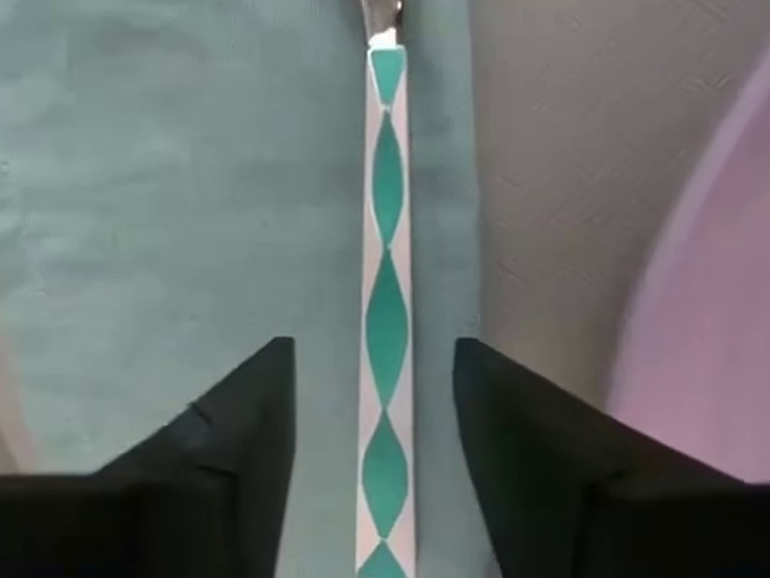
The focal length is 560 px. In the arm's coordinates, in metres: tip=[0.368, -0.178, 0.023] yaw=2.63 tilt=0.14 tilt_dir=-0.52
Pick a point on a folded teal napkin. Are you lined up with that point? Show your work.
Folded teal napkin: at (155, 177)
Spot straight below the gripper: (387, 336)
Error right in the picture ≈ -0.053 m
Error up in the picture ≈ 0.032 m
Picture right, in the arm's axes = (cos(yaw), sin(yaw)) = (cos(2.63), sin(2.63)) = (-0.872, 0.490)
Picture up, in the arm's axes = (-sin(yaw), cos(yaw)) = (-0.490, -0.872)
Move = error right · picture right + error up · picture up = -0.053 · (-0.872, 0.490) + 0.032 · (-0.490, -0.872) = (0.031, -0.054) m
Goal = tip + move = (0.368, -0.178) + (0.031, -0.054) = (0.399, -0.232) m
Length of the move = √(0.031² + (-0.054)²) = 0.062 m
Lined up (within 0.02 m)? 0.062 ≥ 0.02, so no
